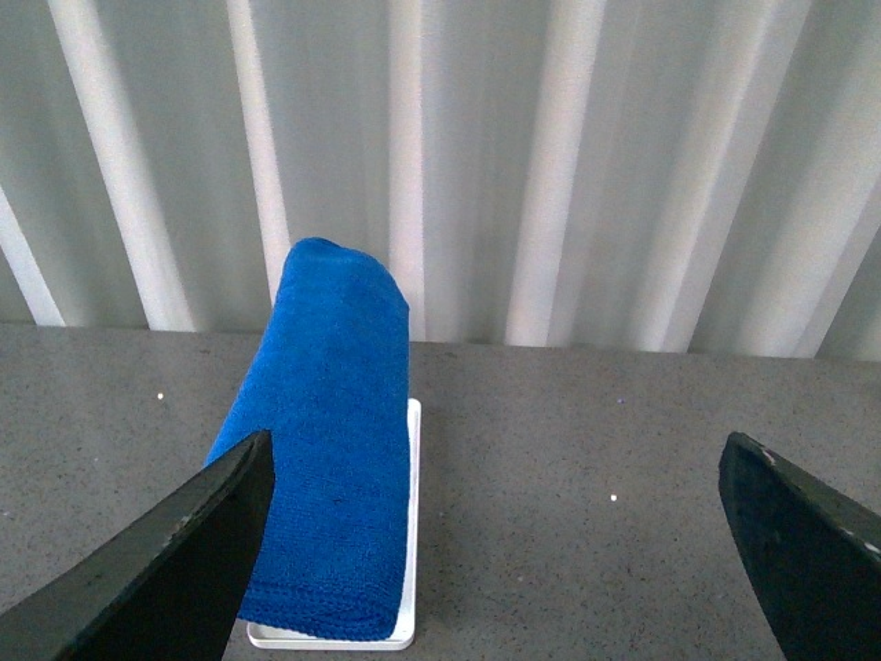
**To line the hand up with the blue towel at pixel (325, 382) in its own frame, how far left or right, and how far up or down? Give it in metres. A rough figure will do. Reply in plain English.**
Go 0.07 m left and 0.11 m down.

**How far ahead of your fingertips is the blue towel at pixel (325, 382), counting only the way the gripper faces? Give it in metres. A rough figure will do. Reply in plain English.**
It's 0.18 m.

